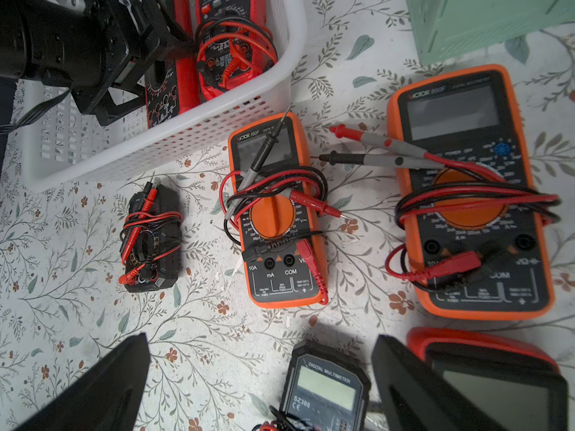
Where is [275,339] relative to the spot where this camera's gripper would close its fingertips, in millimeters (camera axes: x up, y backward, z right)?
(-73, -161, -5)

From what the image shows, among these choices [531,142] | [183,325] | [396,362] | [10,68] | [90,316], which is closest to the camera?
[396,362]

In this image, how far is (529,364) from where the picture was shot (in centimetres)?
17.6

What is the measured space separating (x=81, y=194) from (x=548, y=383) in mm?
572

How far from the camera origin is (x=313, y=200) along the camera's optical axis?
21.8 cm

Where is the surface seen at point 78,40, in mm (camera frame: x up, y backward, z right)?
(144, -193, -184)

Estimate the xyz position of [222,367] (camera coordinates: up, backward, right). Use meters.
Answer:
(-0.159, -0.267, -0.074)

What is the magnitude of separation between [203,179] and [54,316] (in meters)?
0.328

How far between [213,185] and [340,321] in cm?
21.1

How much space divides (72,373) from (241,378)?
0.274m

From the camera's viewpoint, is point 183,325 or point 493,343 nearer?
point 493,343

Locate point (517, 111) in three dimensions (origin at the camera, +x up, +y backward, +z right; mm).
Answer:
(72, -197, 169)

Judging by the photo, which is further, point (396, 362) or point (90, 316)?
point (90, 316)

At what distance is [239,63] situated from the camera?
0.244m

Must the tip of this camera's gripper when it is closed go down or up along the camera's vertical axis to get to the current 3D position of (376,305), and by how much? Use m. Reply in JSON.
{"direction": "down", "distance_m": 0.030}

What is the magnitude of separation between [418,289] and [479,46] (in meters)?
0.224

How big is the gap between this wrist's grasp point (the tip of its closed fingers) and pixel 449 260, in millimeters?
150

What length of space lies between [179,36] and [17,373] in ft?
1.787

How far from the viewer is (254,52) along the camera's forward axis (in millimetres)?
243

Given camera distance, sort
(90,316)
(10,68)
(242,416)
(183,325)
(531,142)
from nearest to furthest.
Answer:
(10,68), (531,142), (242,416), (183,325), (90,316)

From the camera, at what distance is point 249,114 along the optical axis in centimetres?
24.7

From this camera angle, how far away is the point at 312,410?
205 mm

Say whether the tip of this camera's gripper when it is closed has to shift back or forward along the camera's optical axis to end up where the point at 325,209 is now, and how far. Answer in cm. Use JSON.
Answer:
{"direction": "forward", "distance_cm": 11.9}

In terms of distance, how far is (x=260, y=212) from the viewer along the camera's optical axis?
0.779ft

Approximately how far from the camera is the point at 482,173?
183 millimetres

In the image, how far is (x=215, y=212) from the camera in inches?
11.92

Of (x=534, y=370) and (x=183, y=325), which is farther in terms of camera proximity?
(x=183, y=325)
